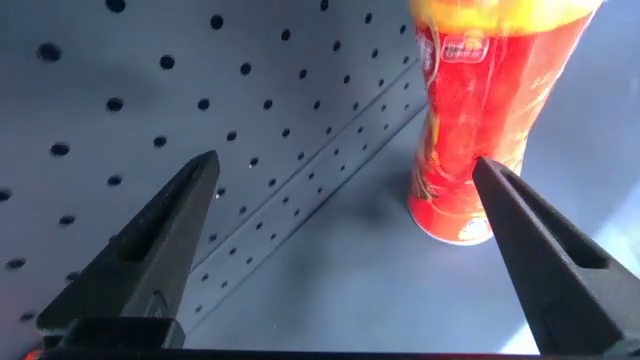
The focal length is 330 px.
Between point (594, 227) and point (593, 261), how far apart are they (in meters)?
0.161

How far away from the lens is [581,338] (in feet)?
0.241

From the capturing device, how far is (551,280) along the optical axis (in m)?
0.083

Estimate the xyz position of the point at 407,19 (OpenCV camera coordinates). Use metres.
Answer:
(0.054, -0.101, 0.198)

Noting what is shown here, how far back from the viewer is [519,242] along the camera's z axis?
9.7 centimetres

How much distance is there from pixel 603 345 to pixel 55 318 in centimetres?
11.5

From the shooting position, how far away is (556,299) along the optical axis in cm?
8.1

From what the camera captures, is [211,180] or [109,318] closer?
[109,318]

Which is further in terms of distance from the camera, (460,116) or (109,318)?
(460,116)

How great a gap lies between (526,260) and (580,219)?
0.514ft

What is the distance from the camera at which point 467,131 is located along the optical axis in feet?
0.485

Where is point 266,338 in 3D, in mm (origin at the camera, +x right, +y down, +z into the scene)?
(-37, 108, 230)

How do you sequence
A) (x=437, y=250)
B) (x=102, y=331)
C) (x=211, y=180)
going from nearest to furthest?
(x=102, y=331)
(x=211, y=180)
(x=437, y=250)

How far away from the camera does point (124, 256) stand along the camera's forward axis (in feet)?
0.269

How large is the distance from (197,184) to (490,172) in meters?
0.102

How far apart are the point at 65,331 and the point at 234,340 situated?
19.1cm

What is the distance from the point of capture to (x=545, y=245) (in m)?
0.086

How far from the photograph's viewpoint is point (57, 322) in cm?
6.6

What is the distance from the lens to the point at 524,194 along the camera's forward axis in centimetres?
10.3

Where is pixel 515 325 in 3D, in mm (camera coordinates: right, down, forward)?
(121, 87, 199)

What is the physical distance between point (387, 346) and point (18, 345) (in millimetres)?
199

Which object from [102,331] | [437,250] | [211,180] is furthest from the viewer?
[437,250]

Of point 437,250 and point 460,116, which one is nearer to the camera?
point 460,116
